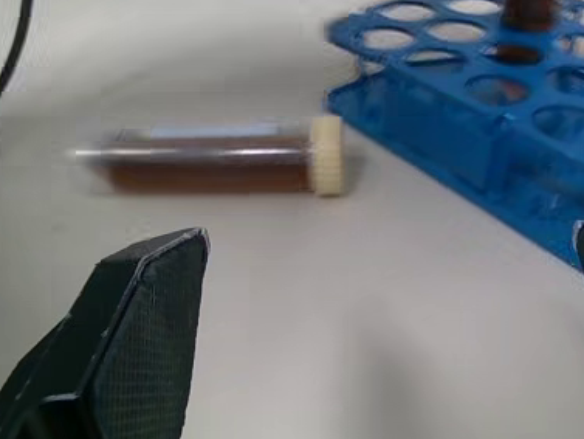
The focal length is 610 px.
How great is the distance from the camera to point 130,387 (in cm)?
7.1

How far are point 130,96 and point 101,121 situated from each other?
0.082 ft

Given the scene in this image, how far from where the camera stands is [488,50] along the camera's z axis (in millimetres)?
276

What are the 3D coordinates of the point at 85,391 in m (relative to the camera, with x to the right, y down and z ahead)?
(-0.020, 0.017, 0.062)

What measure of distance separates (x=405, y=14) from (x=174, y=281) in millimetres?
294

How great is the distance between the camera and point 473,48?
0.885 ft

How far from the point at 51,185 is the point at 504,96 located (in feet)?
0.641

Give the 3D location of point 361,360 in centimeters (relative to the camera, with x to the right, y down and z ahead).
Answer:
(2.2, 4.4, 19.0)

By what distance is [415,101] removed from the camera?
0.258 m

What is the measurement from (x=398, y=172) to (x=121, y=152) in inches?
4.59

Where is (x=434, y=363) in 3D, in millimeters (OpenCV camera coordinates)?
(45, 45, 188)

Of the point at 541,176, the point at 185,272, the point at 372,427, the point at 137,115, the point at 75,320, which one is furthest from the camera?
the point at 137,115

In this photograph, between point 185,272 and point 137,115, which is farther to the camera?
point 137,115

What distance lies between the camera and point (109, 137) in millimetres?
261

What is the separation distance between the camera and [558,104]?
231 millimetres

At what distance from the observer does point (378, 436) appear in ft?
0.555

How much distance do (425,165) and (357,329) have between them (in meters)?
0.095

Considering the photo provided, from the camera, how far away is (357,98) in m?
0.311

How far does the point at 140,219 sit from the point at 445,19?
17.3 cm

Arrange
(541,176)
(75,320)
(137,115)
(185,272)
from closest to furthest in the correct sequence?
(75,320) < (185,272) < (541,176) < (137,115)

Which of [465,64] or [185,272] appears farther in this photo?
[465,64]

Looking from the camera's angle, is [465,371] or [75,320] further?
[465,371]

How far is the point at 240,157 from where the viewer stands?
0.249m
